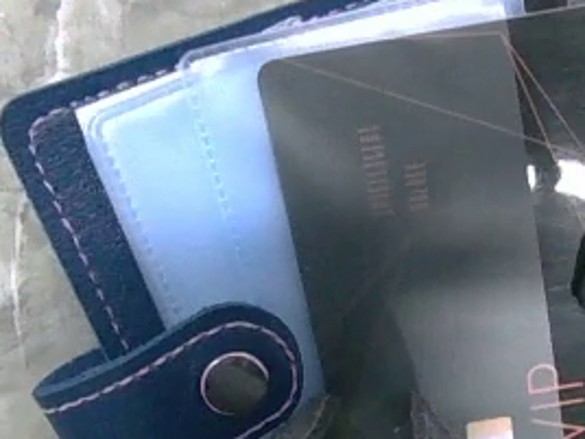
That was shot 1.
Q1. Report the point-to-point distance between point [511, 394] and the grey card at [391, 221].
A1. 40 mm

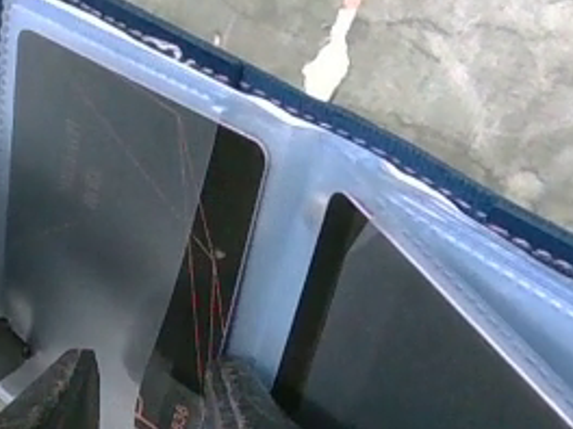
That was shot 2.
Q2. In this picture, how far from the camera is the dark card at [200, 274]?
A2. 142 mm

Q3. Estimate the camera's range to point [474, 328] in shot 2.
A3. 113 mm

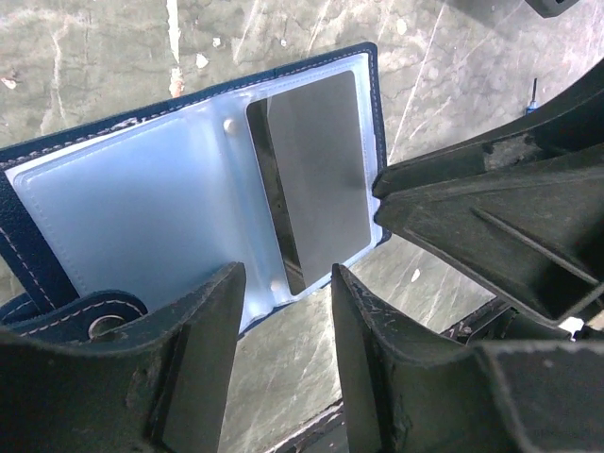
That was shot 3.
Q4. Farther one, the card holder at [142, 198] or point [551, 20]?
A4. point [551, 20]

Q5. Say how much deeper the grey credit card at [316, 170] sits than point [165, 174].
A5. 32 mm

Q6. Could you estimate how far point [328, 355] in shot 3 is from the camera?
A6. 220 mm

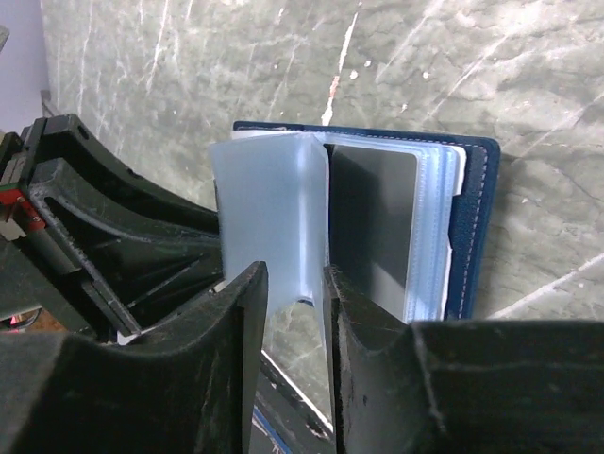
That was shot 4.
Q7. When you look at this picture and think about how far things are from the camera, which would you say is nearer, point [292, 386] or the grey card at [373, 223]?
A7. the grey card at [373, 223]

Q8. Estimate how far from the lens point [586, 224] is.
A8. 120 mm

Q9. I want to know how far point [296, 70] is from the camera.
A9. 193 mm

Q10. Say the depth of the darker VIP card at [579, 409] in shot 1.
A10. 150 mm

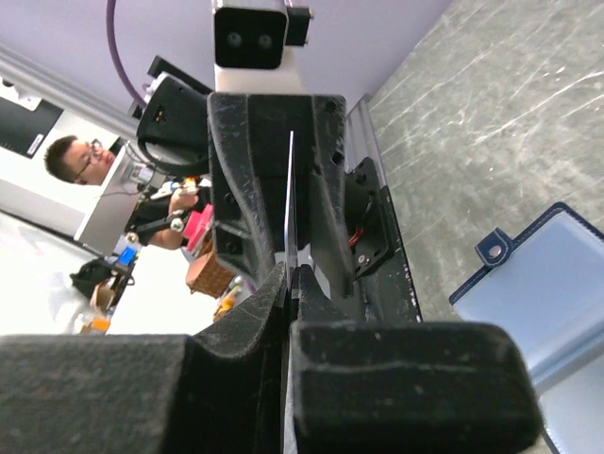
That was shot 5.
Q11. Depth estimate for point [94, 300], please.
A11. 2726 mm

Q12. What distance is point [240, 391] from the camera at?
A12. 51 mm

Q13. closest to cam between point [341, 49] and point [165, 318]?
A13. point [341, 49]

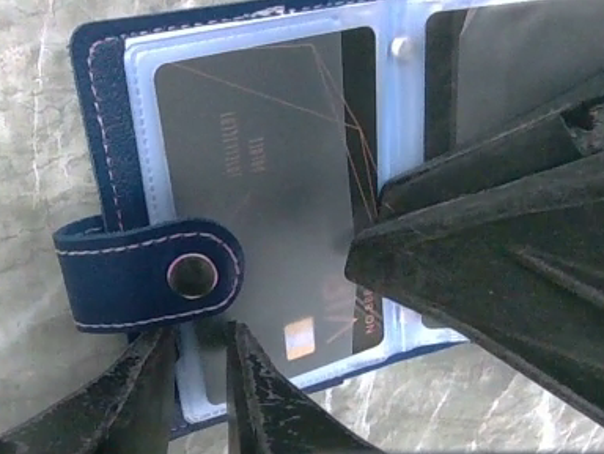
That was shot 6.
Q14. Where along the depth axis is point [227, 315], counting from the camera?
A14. 150 mm

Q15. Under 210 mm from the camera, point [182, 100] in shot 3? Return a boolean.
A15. true

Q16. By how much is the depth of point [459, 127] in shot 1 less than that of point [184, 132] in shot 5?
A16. 157 mm

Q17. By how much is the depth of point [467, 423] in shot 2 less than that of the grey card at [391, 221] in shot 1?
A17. 24 mm

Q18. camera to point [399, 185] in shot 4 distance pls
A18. 136 mm

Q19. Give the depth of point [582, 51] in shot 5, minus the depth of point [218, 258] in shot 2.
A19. 177 mm

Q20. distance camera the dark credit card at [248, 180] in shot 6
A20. 142 mm

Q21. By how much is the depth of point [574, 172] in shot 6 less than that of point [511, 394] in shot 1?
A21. 33 mm

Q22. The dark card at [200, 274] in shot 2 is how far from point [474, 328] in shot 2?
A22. 48 mm

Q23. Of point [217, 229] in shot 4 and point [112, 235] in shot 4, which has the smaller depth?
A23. point [112, 235] in shot 4

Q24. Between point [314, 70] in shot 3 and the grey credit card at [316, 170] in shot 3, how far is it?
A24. 39 mm

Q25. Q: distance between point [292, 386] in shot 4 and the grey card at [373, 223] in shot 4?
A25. 158 mm

